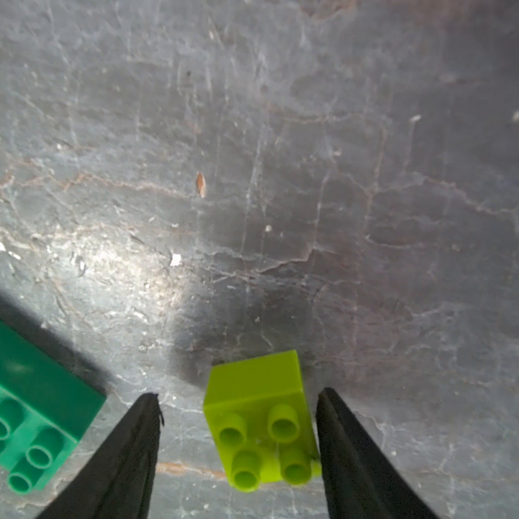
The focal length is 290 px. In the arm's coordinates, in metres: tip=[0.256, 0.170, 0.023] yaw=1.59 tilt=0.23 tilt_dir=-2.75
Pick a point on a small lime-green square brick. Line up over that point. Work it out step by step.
Small lime-green square brick: at (257, 405)
Spot straight below the gripper: (236, 417)
Offset right in the image: about 0.006 m
Offset up in the image: about 0.012 m
Image right, in the arm's axes = (cos(yaw), sin(yaw)) = (cos(1.59), sin(1.59)) = (-0.019, 1.000)
Image up, in the arm's axes = (-sin(yaw), cos(yaw)) = (-1.000, -0.019)
Move = offset right * image right + offset up * image up = 0.006 * (-0.019, 1.000) + 0.012 * (-1.000, -0.019) = (-0.012, 0.006) m
New position = tip + move = (0.256, 0.170) + (-0.012, 0.006) = (0.244, 0.176) m
Length of the move = sqrt((-0.012)^2 + 0.006^2) = 0.013 m
Already lined up (within 0.02 m)? 0.013 < 0.02, so yes
